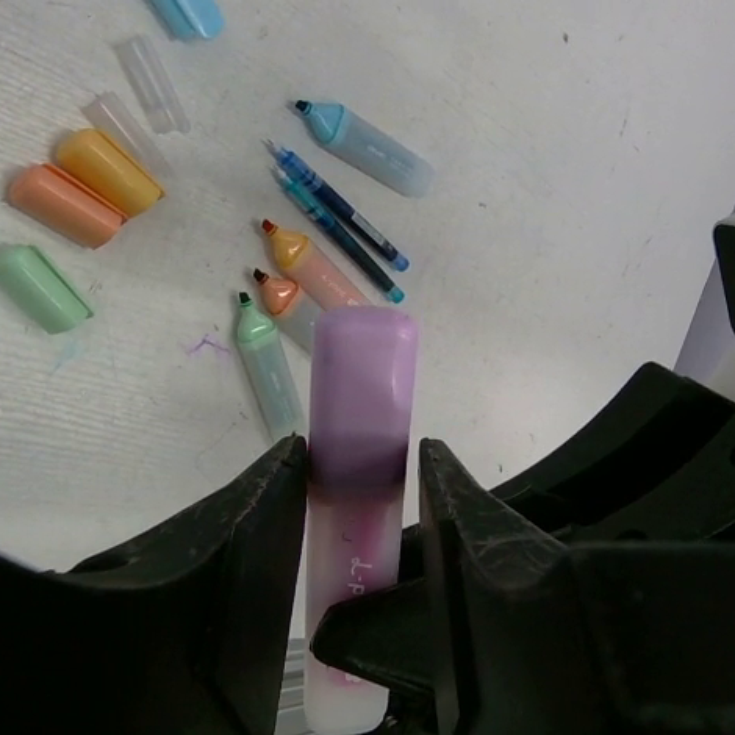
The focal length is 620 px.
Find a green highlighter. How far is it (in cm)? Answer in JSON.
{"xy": [22, 269], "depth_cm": 25.0}
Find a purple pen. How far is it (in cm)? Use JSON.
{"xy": [366, 344], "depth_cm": 13.3}
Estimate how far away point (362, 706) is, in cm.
16.0
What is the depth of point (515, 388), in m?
0.53
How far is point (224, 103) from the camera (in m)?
0.30
